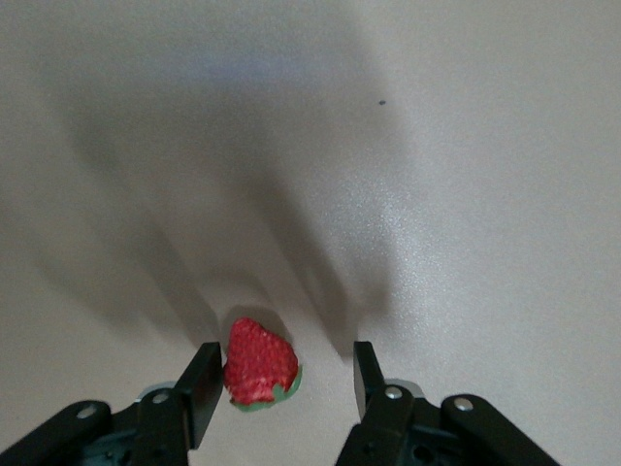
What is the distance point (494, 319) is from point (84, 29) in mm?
203

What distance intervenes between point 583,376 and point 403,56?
159 millimetres

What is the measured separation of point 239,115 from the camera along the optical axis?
0.486ft

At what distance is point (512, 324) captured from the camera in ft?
0.533

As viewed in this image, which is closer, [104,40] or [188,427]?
[188,427]

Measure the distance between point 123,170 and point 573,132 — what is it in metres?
0.182

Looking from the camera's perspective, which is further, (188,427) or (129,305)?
(129,305)

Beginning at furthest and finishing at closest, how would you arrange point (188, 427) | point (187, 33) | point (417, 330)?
point (417, 330) → point (187, 33) → point (188, 427)

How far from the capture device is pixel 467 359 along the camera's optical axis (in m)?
0.165

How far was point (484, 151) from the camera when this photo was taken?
0.493ft

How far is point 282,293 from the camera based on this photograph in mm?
161

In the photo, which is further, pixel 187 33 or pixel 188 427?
pixel 187 33

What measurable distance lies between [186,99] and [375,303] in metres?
0.113

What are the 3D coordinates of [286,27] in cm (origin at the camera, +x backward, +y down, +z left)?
(-14.2, -7.9, 1.0)

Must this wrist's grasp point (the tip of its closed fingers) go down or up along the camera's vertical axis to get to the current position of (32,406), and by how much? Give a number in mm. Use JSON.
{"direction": "down", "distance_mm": 19}

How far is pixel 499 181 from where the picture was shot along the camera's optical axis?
152 mm

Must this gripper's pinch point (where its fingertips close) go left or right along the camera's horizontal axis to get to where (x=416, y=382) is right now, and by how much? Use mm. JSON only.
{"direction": "right", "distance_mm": 57}

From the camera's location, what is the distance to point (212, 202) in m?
0.154

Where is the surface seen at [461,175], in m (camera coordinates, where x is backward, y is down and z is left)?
(-0.152, -0.024, -0.060)

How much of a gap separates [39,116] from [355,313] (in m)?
0.151

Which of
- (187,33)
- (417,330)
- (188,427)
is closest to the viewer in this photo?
(188,427)

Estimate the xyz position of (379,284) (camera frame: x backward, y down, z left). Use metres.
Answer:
(-0.160, 0.021, -0.028)

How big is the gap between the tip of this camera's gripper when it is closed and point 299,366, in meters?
0.009

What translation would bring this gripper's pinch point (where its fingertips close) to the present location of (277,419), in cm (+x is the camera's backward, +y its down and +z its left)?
(-0.8, 2.5, 0.6)

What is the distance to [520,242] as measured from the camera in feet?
0.513

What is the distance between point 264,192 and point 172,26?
7.2 centimetres

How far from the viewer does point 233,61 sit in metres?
0.144
